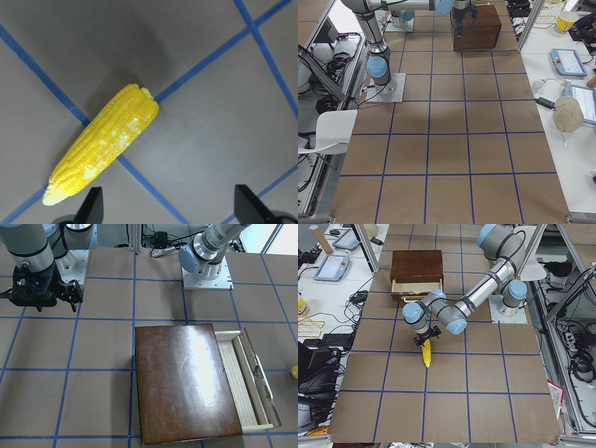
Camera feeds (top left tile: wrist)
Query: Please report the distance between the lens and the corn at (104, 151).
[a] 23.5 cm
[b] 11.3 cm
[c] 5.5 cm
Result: a
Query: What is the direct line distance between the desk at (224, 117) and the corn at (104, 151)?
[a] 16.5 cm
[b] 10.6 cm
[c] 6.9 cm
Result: a
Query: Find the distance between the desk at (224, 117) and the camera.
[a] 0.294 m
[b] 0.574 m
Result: a
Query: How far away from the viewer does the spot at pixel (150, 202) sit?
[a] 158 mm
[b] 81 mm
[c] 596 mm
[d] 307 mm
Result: d
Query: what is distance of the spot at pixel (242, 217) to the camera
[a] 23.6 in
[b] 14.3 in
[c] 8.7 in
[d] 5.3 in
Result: d
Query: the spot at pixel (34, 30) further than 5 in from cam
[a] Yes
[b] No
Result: a
